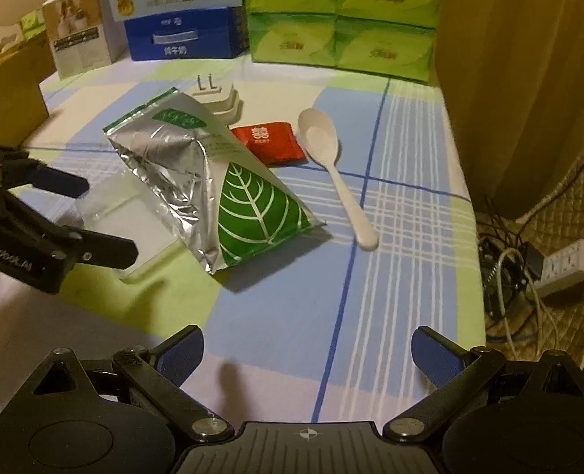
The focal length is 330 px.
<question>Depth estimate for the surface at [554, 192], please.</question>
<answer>60.1 cm</answer>
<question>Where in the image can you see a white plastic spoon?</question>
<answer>[331, 154]</answer>
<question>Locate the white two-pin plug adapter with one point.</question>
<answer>[219, 100]</answer>
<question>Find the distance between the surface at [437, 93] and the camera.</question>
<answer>38.7 cm</answer>
